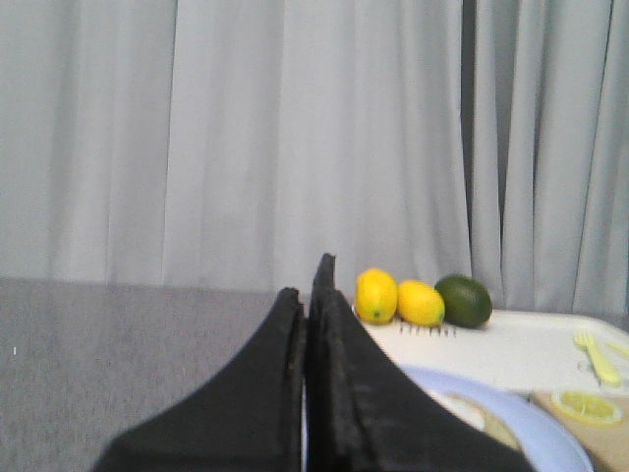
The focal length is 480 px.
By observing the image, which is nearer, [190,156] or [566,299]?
[190,156]

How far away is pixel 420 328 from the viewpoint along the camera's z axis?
672 millimetres

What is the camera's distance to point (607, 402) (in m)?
0.440

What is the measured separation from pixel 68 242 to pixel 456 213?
25.20 inches

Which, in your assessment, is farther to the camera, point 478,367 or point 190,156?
point 190,156

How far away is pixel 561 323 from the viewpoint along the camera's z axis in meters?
0.734

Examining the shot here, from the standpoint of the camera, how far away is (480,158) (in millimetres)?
800

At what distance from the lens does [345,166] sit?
79.4cm

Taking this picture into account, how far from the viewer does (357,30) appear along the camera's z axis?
776mm

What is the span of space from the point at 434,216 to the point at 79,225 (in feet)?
1.928

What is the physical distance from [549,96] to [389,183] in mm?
301

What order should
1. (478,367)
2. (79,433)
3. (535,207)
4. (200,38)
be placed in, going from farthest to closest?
(535,207), (200,38), (478,367), (79,433)

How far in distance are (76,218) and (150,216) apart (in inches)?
4.81

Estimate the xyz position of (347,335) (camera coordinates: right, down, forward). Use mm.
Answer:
(6, 24, 95)

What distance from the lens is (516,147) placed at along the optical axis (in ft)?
2.643

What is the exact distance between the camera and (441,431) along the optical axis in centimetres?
6.3

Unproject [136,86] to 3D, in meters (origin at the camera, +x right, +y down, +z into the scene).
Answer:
(-0.282, -0.202, 0.764)

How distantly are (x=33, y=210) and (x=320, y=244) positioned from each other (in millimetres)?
469

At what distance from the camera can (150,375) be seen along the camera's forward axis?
47.9cm

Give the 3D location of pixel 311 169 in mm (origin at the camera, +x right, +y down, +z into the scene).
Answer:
(-7, -73, 794)

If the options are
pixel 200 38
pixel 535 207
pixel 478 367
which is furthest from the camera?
pixel 535 207

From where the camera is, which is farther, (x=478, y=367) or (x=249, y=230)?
(x=249, y=230)

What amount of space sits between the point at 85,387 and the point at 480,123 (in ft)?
2.194
